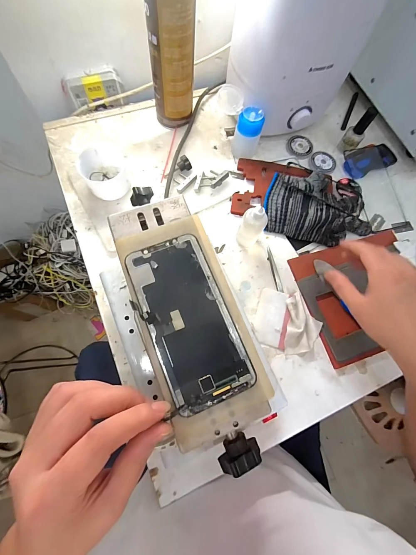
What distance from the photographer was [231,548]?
0.712 feet

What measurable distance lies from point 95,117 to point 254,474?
0.60m

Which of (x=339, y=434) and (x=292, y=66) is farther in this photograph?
(x=339, y=434)

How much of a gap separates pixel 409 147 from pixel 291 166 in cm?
22.5

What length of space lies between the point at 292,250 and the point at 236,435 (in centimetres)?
28.1

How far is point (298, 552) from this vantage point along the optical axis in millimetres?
202

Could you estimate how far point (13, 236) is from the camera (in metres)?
0.92

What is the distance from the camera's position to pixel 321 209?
0.41 metres

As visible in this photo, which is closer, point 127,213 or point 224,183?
point 127,213

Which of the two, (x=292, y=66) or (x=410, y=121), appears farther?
(x=410, y=121)

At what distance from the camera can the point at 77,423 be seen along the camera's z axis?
15.8cm

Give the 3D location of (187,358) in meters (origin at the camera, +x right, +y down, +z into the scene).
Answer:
(-0.016, 0.064, 0.200)

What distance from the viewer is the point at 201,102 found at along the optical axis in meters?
0.48

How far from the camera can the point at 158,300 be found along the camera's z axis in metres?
0.21

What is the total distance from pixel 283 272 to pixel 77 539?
35.4 cm

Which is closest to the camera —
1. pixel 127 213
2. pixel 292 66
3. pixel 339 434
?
pixel 127 213

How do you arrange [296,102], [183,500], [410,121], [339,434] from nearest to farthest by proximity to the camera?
[183,500], [296,102], [410,121], [339,434]

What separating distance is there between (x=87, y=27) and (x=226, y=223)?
35.1cm

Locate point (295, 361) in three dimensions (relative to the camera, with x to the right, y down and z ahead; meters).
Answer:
(0.123, 0.118, 0.356)

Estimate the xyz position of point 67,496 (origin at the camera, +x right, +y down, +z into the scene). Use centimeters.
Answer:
(-7.8, 12.1, 14.0)

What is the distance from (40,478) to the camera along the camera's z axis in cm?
14.5

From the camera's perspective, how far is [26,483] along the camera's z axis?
14.5 centimetres

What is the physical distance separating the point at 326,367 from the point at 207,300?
0.805 ft
